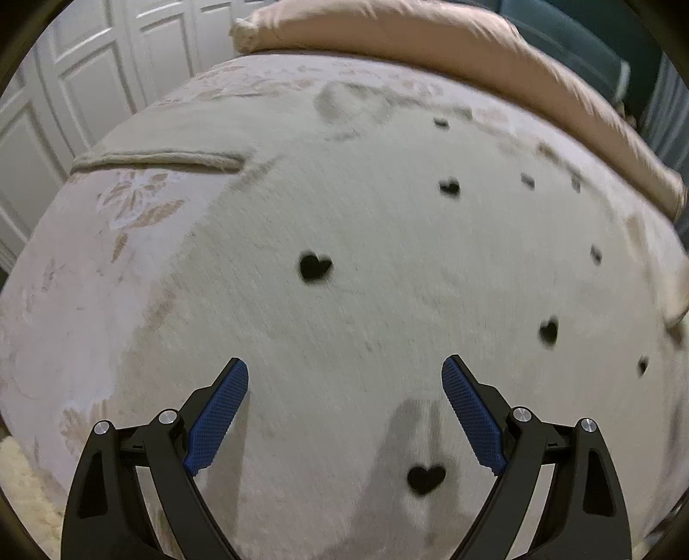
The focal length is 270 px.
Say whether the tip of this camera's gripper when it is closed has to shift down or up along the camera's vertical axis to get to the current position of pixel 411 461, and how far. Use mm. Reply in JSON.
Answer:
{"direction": "down", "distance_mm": 46}

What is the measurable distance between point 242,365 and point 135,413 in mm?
80

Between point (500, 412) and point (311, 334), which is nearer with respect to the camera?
point (500, 412)

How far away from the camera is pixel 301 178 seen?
0.187 metres

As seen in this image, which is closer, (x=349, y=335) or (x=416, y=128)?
(x=349, y=335)

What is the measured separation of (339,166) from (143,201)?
0.183 meters

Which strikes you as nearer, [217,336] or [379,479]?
[379,479]

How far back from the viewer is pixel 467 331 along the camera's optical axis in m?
0.137

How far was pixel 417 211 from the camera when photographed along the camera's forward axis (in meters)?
0.178

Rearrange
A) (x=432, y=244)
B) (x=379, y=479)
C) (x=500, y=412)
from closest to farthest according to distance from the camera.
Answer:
1. (x=500, y=412)
2. (x=379, y=479)
3. (x=432, y=244)

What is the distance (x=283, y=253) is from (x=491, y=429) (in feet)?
0.448

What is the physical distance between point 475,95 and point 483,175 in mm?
366

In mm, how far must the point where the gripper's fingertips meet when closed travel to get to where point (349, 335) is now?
12

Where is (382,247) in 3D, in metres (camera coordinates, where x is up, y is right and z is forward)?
(0.025, 0.022, 0.160)

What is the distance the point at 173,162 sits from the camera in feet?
0.672

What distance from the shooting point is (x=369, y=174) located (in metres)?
0.194

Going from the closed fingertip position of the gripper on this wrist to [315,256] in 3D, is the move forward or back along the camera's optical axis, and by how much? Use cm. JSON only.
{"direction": "forward", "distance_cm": 2.2}

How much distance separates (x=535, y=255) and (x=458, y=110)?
25.4 cm

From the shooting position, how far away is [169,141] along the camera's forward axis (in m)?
0.222

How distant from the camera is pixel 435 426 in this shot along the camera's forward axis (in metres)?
0.112

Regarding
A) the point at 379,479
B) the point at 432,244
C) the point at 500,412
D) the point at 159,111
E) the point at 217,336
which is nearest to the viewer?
the point at 500,412

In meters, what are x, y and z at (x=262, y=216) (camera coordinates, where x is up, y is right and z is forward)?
(0.048, -0.055, 0.166)

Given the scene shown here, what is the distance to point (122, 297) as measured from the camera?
13.6 centimetres

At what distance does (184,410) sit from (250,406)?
0.046 metres

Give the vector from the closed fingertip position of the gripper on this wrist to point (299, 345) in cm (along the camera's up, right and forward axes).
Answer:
(0.7, -2.3, -0.1)

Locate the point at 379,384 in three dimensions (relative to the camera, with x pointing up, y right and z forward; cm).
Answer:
(-4.6, 1.6, 12.3)

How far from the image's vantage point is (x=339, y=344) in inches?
5.19
